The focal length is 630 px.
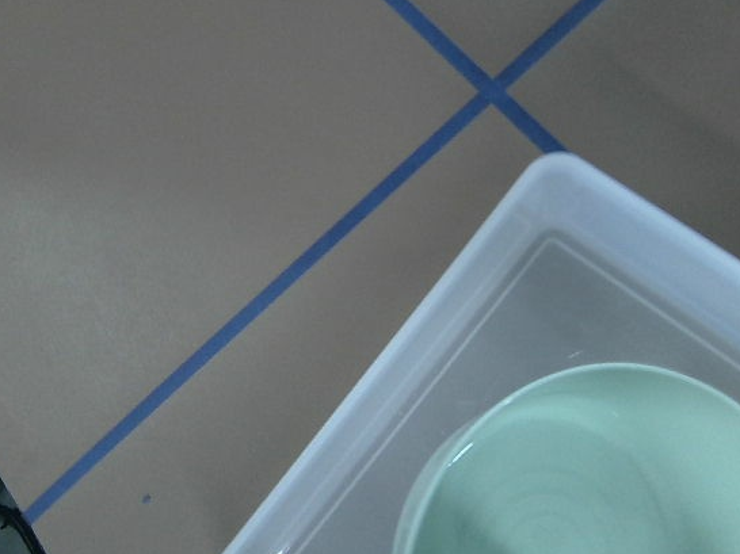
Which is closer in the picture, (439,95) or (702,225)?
(702,225)

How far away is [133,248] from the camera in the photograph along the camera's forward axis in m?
0.403

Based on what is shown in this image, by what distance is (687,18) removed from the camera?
1.108 feet

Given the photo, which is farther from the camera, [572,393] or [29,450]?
[29,450]

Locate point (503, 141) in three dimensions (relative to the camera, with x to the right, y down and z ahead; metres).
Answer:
(0.075, -0.076, 0.354)

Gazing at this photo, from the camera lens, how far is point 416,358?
0.350 metres

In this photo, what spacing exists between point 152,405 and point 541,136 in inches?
11.03

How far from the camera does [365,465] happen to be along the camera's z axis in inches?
13.85

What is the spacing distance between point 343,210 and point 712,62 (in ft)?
0.696

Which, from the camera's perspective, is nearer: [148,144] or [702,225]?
[702,225]

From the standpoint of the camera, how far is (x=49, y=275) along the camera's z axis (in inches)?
16.39

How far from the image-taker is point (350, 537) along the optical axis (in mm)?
349

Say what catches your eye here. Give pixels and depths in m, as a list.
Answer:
- mint-green bowl [599, 496]: 0.215 m

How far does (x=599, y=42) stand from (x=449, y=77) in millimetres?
83

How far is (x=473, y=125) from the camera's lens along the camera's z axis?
35.9 centimetres

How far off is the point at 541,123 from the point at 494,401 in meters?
0.154

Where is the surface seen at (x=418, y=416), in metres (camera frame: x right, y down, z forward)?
(0.026, 0.077, 0.348)

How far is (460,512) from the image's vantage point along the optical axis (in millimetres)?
210
